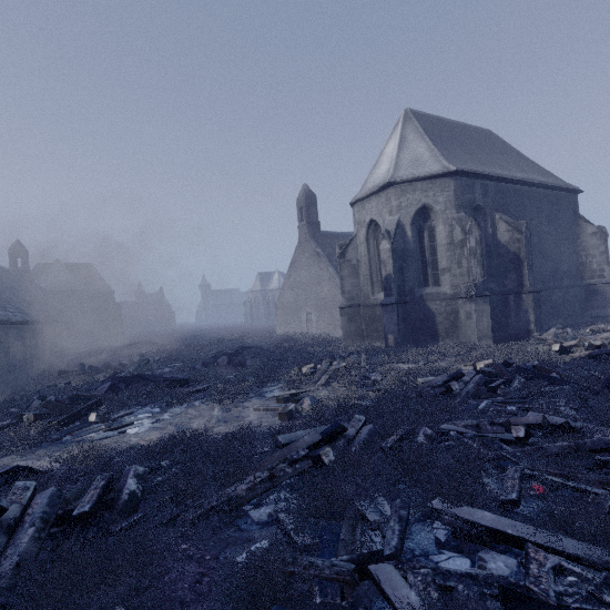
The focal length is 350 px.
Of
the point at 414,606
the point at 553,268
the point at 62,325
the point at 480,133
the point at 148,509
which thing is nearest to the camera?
the point at 414,606

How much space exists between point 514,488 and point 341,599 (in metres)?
2.38

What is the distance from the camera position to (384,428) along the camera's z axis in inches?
240

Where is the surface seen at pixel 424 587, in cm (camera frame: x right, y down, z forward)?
(90, 213, 267)

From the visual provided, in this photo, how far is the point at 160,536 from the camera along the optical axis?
11.5ft

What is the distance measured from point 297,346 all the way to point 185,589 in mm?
16468

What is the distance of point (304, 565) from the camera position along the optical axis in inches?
116

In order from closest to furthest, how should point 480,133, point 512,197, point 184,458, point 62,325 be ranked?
point 184,458 < point 512,197 < point 480,133 < point 62,325

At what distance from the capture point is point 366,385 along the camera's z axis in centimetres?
1002

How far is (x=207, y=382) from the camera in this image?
10.6 metres

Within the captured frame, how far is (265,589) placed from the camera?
9.01 ft

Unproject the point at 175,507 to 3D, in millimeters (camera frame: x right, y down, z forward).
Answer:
(-1496, 2352, 4169)

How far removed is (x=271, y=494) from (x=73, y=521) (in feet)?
6.98

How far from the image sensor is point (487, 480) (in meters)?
4.10

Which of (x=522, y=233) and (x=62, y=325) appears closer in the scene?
(x=522, y=233)

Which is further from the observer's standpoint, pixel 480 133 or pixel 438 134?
pixel 480 133

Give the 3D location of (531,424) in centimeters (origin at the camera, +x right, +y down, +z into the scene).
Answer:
(328, 171, 505)

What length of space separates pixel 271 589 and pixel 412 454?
2.60 meters

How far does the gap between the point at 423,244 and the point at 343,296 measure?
4.60 metres

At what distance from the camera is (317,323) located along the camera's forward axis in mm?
29130

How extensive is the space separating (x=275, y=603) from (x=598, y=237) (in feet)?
78.1

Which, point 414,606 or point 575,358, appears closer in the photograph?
point 414,606

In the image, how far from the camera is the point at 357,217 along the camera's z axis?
700 inches
